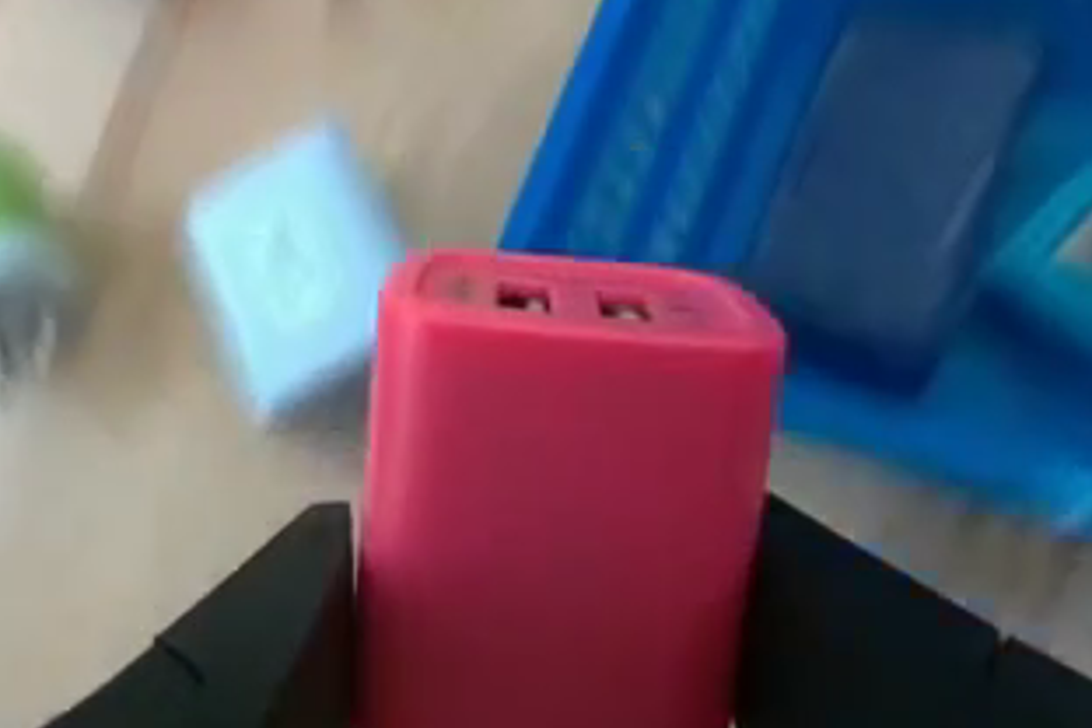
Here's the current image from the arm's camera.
Suppose I flip the picture like a mirror. Where does the navy block seen at x=897, y=190 land relative to the pale blue block seen at x=288, y=302: right or left?
Left.

With left and right reversed by mistake, which of the pale blue block seen at x=288, y=302 or the red charger block seen at x=565, y=516 would be picked as 'the one on the left'?
The red charger block.

If you guide a person facing the camera toward the navy block seen at x=897, y=190 by clock directions, with 12 straight ahead, is it closer to 3 o'clock or 9 o'clock?
9 o'clock.

With scissors working up from the picture's bottom, which of the pale blue block seen at x=288, y=302 or the red charger block seen at x=565, y=516 do they reach first?
The red charger block.

